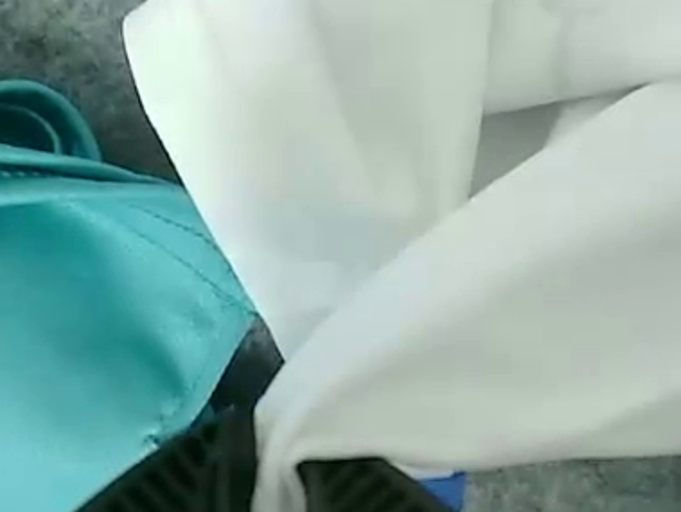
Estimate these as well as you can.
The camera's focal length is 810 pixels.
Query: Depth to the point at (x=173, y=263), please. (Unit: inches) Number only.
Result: 6.7
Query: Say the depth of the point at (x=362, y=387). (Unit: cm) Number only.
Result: 13.1
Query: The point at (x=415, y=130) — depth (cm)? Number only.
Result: 15.2
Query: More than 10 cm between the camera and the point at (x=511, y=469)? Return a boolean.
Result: True
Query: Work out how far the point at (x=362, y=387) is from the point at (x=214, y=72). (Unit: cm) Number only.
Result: 6.6
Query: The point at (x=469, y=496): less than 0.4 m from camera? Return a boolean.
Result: True
